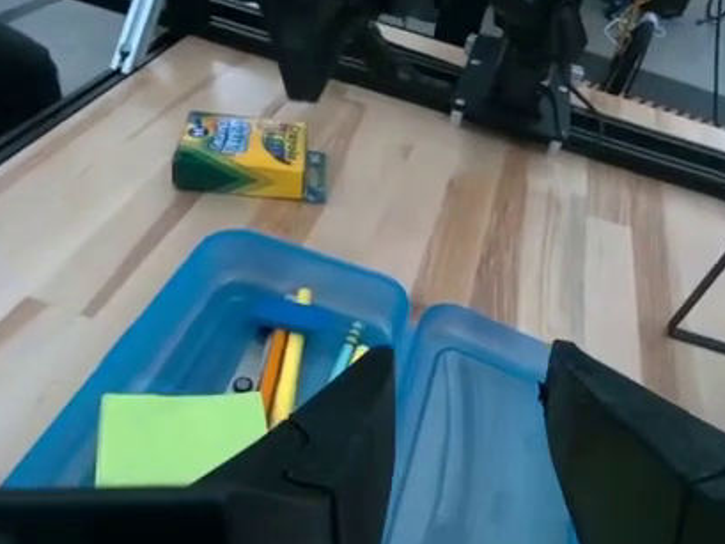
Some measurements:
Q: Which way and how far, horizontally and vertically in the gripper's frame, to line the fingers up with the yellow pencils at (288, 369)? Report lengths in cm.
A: It's 8.3 cm to the left and 11.3 cm down.
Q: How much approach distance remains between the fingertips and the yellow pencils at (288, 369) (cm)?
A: 19.6 cm from the fingertips.
